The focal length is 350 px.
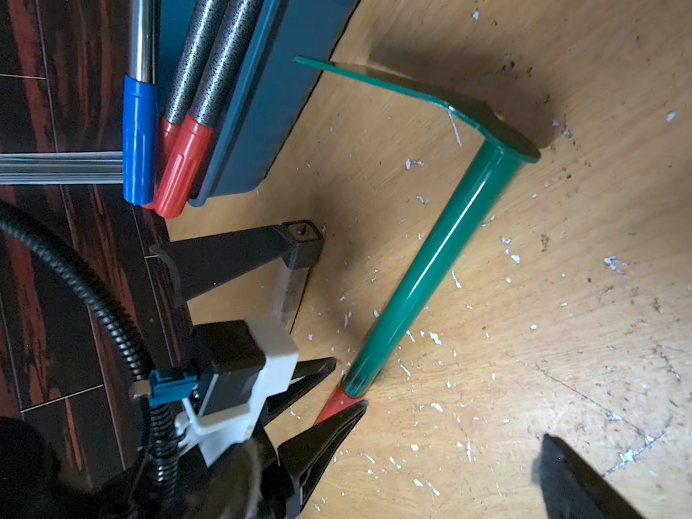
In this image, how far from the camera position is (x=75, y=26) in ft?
1.85

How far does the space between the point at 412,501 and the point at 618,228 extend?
254 millimetres

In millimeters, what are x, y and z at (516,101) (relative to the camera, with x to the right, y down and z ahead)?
(87, -75, 169)

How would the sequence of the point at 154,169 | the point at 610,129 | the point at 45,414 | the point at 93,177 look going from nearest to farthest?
the point at 610,129 < the point at 154,169 < the point at 45,414 < the point at 93,177

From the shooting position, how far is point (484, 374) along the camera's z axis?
0.21 m

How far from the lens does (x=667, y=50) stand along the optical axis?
0.395ft

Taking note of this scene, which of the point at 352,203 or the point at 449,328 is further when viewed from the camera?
the point at 352,203

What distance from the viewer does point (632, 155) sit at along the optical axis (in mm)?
134

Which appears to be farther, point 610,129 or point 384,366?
point 384,366

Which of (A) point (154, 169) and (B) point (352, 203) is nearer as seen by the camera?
(B) point (352, 203)

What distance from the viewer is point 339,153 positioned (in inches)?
11.51

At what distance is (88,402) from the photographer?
0.73 meters

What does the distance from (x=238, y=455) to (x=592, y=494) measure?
0.275 ft

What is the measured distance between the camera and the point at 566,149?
0.15 m

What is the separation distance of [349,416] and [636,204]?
22.3cm

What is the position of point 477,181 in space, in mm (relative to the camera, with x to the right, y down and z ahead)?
(69, -37, 174)

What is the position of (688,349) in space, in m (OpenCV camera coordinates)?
(0.140, 0.034, 0.128)

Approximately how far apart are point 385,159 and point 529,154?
0.11m

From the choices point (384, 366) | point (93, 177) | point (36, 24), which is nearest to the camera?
point (384, 366)

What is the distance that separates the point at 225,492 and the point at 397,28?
24.3 cm

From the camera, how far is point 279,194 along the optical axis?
1.262ft

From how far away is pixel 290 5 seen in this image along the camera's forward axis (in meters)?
0.22

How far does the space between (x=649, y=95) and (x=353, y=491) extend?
0.38m
